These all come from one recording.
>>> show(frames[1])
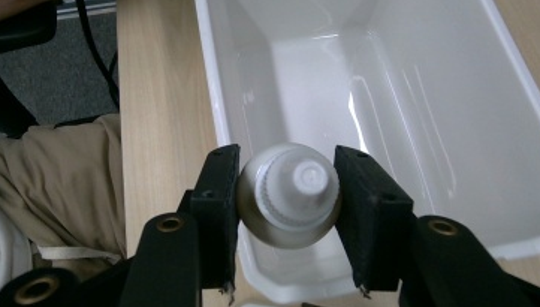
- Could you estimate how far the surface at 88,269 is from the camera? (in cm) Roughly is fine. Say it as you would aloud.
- thirty-six centimetres
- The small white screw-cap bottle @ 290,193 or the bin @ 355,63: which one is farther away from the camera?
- the bin
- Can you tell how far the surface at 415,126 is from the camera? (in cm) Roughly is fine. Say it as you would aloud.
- thirty-one centimetres
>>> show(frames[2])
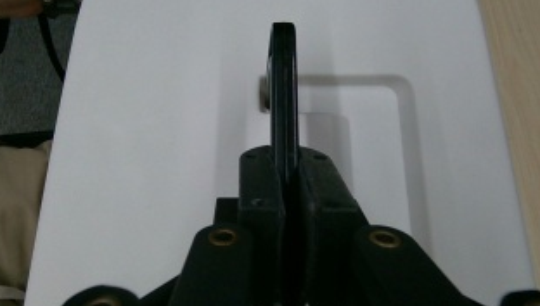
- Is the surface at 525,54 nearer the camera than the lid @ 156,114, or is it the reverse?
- the lid @ 156,114
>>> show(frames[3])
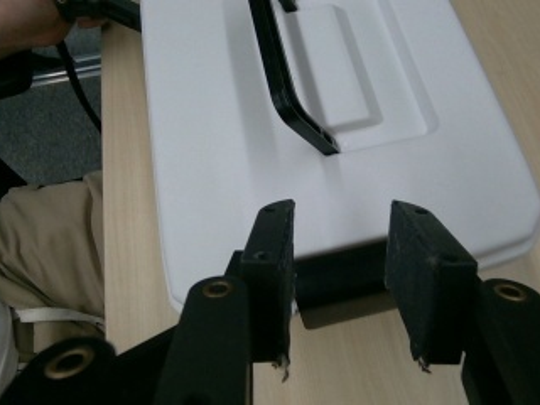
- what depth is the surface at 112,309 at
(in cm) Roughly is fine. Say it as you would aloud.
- thirty-one centimetres
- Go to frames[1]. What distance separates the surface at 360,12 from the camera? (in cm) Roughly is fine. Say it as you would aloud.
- thirty-one centimetres
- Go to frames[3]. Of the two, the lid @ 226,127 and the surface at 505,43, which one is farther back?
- the surface at 505,43
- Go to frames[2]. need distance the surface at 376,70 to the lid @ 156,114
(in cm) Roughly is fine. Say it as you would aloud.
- eight centimetres
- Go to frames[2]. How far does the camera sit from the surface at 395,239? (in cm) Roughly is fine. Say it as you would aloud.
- seven centimetres
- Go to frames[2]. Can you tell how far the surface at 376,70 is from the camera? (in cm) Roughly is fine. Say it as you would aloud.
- fourteen centimetres
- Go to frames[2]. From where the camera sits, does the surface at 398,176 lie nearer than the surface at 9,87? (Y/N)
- Y
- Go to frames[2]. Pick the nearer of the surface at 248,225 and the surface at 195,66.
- the surface at 248,225
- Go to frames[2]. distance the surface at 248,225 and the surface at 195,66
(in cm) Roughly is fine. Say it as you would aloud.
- nine centimetres
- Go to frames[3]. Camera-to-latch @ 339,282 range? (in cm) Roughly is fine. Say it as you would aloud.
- fifteen centimetres
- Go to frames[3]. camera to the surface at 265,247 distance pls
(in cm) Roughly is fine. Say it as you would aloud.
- eight centimetres
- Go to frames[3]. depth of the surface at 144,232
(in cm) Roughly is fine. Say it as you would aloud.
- thirty-three centimetres
